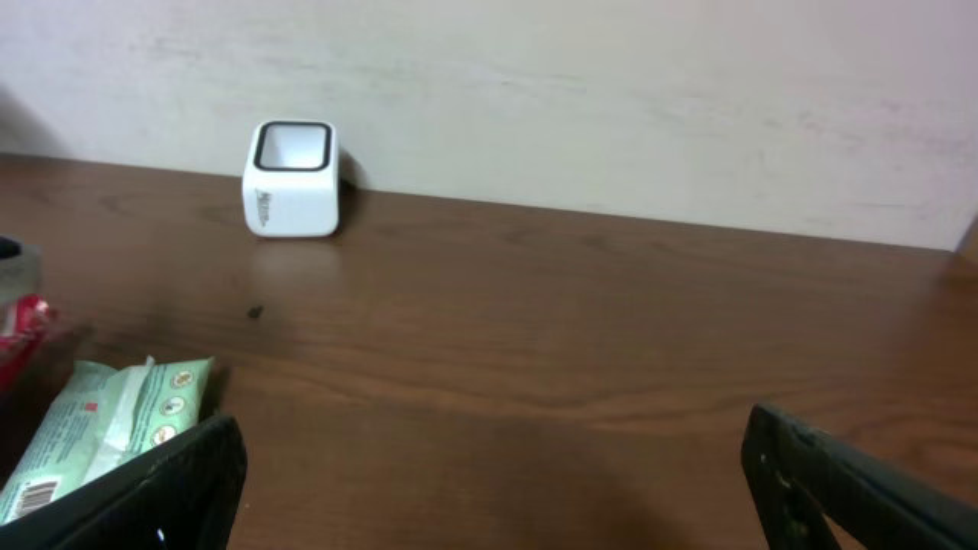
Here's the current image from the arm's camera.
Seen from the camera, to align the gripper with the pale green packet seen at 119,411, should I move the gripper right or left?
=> left
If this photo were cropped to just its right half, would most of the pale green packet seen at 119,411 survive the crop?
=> no
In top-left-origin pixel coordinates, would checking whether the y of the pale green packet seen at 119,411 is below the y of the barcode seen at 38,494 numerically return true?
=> yes
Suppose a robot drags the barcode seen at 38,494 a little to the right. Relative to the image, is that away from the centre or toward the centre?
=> toward the centre
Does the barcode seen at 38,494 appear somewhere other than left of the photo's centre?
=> no
